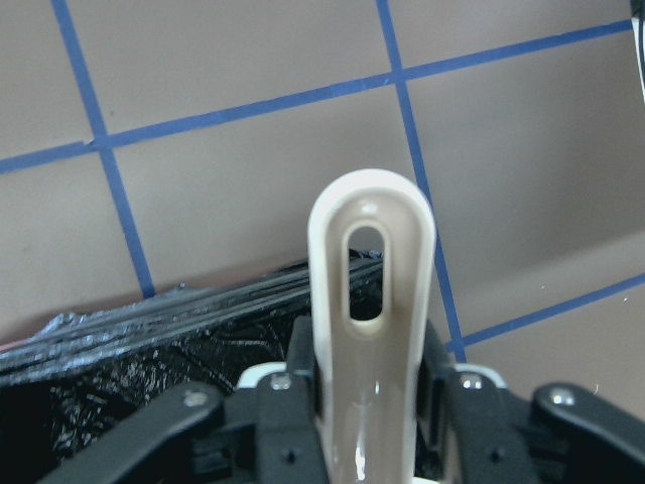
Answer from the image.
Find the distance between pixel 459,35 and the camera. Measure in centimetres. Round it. The depth is 40 centimetres.
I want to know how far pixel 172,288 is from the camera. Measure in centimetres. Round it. I'd say 35 centimetres.
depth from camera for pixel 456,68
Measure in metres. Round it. It's about 0.40 metres away.
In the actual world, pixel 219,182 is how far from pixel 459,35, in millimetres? Straight line: 241 millimetres.
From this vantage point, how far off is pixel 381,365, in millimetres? That's 150 millimetres.
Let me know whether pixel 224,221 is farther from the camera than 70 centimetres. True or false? false
